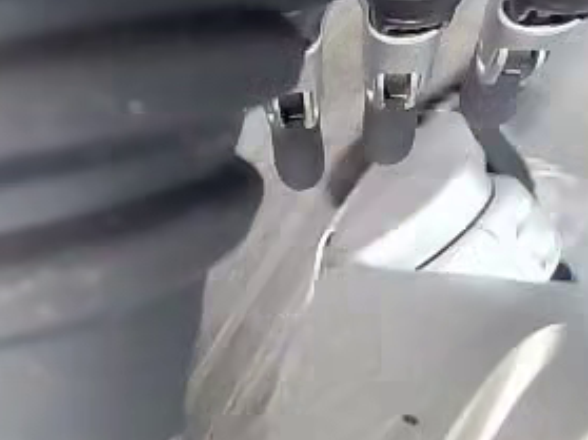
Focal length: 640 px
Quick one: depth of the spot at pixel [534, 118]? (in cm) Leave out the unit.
57.2
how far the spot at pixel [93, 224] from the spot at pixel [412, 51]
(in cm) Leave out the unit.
11.9
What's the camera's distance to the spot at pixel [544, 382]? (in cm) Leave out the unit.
14.2
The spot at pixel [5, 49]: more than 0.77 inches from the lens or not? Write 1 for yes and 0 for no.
1
